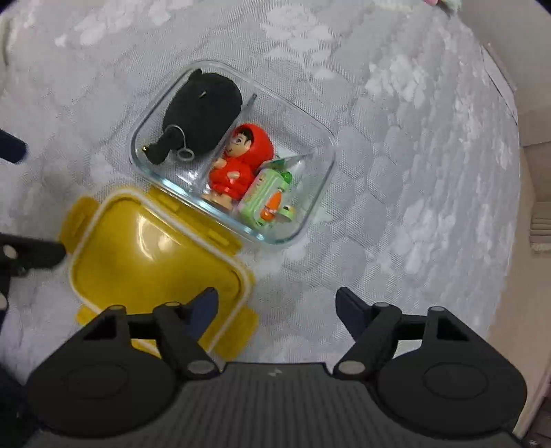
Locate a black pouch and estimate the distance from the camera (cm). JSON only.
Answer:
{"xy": [203, 110], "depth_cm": 19.8}

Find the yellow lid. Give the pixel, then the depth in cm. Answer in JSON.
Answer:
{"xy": [148, 261], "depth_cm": 23.8}

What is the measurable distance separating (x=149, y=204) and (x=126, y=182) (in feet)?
0.120

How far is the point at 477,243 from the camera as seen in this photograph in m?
0.440

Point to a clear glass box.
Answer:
[307,178]

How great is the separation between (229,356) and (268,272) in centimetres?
10.4

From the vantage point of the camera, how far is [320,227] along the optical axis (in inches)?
11.98

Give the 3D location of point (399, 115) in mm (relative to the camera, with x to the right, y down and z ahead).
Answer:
(205, -197, 357)

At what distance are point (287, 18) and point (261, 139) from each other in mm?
245

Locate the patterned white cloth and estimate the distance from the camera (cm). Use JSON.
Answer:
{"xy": [395, 120], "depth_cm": 35.4}

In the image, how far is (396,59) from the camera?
14.34 inches

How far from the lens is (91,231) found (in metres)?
0.215

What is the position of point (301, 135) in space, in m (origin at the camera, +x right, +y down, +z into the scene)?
(0.032, -0.120, 0.297)

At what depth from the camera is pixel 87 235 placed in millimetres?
213

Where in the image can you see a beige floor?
(537,172)

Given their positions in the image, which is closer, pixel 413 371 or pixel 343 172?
pixel 413 371

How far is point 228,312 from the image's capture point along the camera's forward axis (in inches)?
10.37

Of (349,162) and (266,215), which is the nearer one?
(266,215)

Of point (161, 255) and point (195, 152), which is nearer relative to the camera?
point (195, 152)

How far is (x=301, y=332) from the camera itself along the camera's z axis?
0.296 m

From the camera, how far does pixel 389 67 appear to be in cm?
35.5

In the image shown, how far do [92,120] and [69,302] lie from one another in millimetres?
200

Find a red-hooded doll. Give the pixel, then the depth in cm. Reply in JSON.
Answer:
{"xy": [240, 161], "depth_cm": 23.2}
